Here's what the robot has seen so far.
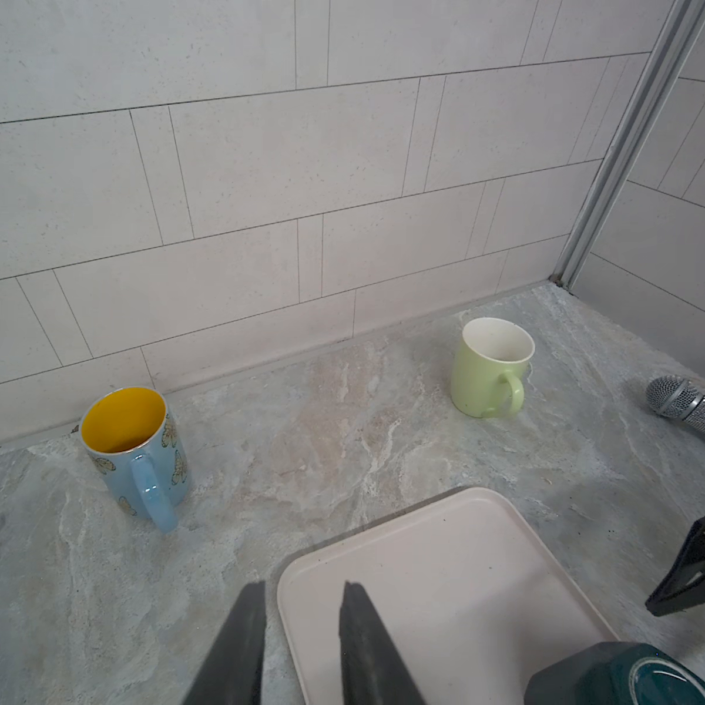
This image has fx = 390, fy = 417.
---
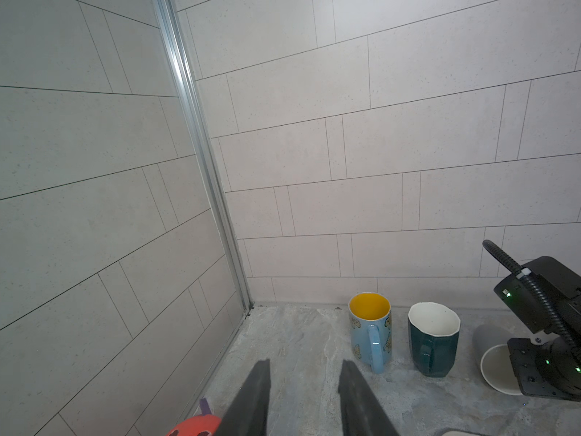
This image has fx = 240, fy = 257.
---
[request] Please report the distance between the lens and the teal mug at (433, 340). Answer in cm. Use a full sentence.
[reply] Relative to the camera, the teal mug at (433, 340) sits at a depth of 41.3 cm.
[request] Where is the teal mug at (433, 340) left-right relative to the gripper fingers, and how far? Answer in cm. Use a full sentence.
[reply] To be in line with the teal mug at (433, 340), the fingertips should slide 22.5 cm right.
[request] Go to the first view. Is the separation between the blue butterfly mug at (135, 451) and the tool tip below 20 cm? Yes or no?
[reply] No
